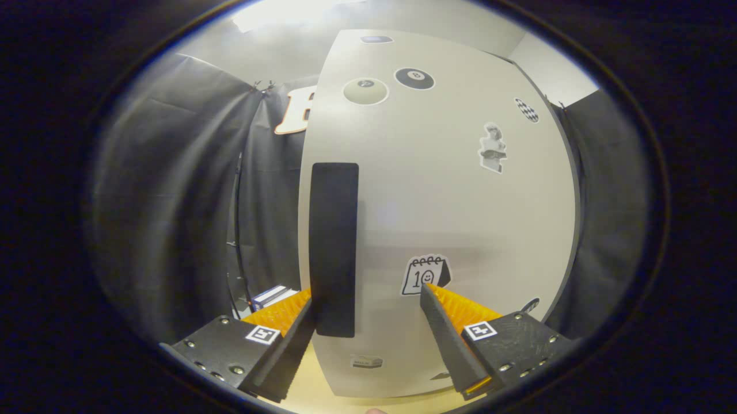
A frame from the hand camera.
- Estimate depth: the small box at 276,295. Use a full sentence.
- Relative to the camera, the small box at 276,295 sits at a depth of 48.2 cm.
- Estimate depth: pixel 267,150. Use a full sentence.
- Relative to the camera, pixel 267,150 sits at a depth of 71.2 cm.
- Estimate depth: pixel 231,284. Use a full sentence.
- Relative to the camera, pixel 231,284 sits at a depth of 66.4 cm.
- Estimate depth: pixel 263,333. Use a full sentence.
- Relative to the camera, pixel 263,333 sits at a depth of 6.2 cm.
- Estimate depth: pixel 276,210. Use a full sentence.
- Relative to the camera, pixel 276,210 sits at a depth of 71.7 cm.
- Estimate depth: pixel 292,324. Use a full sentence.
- Relative to the camera, pixel 292,324 sits at a depth of 8.3 cm.
